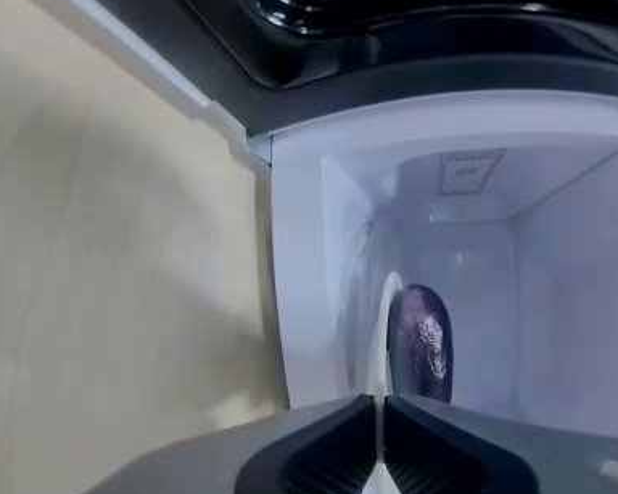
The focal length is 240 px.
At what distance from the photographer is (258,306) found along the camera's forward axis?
0.15 metres

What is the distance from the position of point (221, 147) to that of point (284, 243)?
0.219ft

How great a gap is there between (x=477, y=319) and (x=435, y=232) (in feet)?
0.47

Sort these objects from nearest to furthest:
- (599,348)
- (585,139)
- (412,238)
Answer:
(585,139) → (599,348) → (412,238)

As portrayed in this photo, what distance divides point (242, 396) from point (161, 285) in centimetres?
7.2

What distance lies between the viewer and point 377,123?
11.0cm

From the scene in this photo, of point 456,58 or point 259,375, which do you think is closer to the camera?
point 456,58

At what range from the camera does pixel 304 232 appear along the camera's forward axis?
128 millimetres

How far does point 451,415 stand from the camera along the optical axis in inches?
2.46

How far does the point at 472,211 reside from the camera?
10.78 inches

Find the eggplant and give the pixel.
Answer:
(424,341)

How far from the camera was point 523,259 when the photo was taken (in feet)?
0.79

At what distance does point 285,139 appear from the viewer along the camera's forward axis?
0.13 m

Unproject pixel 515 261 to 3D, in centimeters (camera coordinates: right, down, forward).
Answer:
(28.2, 1.3, 25.7)

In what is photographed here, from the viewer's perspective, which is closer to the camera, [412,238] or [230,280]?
[230,280]

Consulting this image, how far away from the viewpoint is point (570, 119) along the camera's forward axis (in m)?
0.07

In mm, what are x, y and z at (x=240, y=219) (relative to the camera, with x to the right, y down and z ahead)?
(-41, -16, 149)

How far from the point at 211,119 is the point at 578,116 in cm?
17.9
